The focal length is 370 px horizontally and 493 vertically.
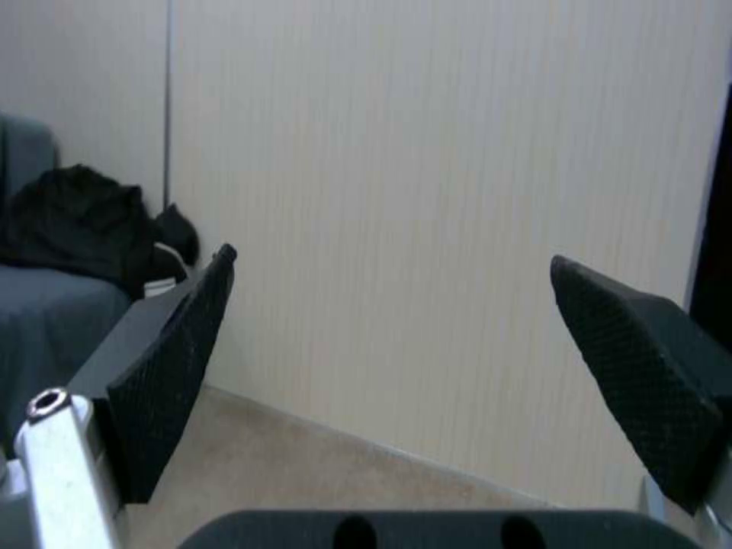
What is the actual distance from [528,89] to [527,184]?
152 millimetres

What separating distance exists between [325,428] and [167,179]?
70.4 centimetres

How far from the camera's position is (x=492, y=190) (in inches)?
33.07

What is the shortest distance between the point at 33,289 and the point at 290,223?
1.755ft

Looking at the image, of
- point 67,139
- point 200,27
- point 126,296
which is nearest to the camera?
point 126,296

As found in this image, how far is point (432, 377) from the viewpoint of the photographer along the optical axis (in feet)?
3.01

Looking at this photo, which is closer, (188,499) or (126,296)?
(188,499)

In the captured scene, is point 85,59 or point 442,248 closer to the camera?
point 442,248

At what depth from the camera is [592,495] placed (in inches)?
32.94

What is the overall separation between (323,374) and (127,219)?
618mm

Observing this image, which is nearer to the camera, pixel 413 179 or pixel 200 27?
pixel 413 179

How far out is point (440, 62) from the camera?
2.769 ft

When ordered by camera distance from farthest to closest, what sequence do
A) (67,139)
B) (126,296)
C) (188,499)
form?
(67,139) → (126,296) → (188,499)

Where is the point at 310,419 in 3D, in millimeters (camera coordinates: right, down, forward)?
(-156, 296, 1028)

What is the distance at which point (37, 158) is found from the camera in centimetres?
112.3

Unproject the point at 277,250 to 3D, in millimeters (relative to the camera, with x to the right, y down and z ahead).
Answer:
(-241, -51, 1004)

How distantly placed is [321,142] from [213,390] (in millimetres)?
632

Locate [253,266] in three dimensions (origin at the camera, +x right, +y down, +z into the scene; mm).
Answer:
(-313, -19, 1029)

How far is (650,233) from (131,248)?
119.5cm

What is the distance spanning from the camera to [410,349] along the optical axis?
927 millimetres

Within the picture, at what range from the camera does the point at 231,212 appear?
1030 mm

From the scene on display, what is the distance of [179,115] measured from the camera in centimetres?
104.5

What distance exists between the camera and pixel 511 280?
84.7 cm
